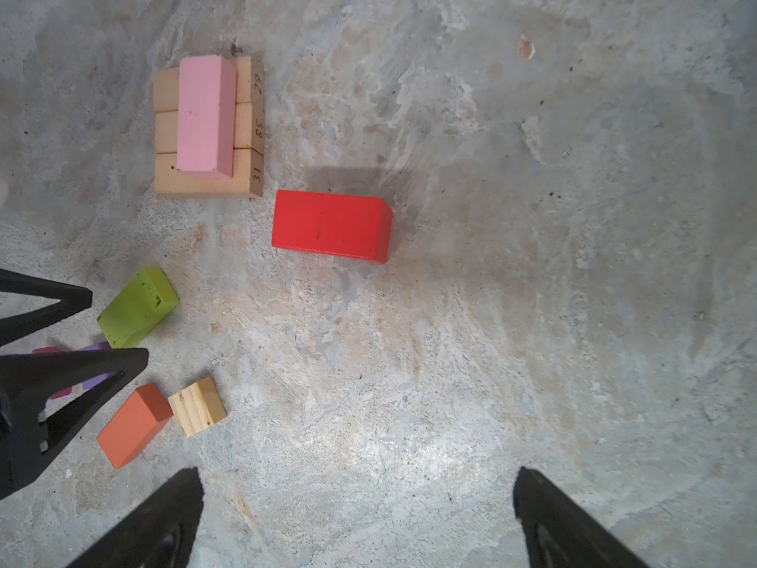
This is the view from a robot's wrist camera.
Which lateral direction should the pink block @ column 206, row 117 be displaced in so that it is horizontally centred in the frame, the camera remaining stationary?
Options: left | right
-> right
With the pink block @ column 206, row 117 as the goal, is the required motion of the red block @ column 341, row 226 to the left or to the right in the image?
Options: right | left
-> left
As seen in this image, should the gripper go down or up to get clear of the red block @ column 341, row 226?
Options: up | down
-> down
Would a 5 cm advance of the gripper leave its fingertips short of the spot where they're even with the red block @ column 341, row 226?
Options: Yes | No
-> Yes
